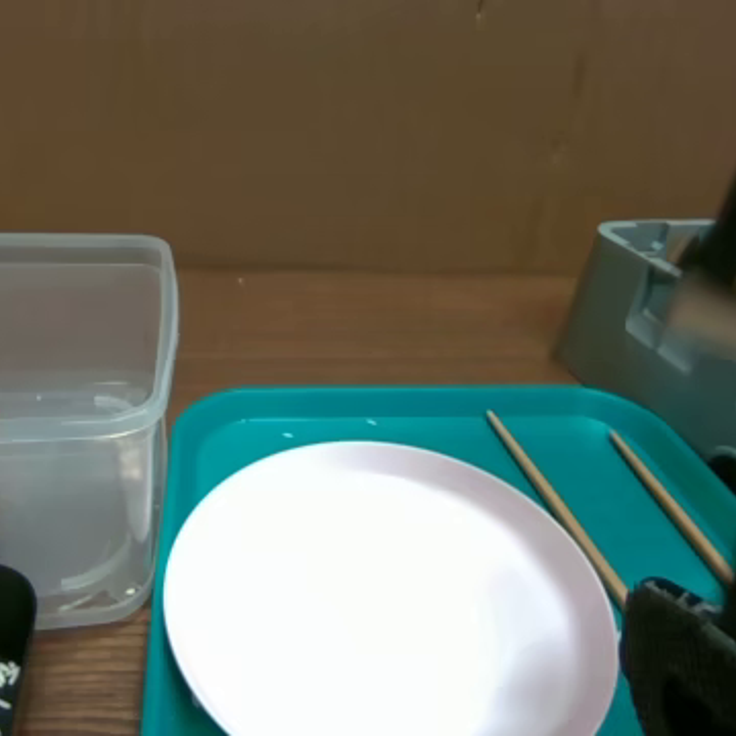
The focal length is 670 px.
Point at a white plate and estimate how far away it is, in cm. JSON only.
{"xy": [385, 606], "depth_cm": 29.1}
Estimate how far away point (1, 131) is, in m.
0.54
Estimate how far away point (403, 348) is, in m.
0.51
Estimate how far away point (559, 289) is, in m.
0.63
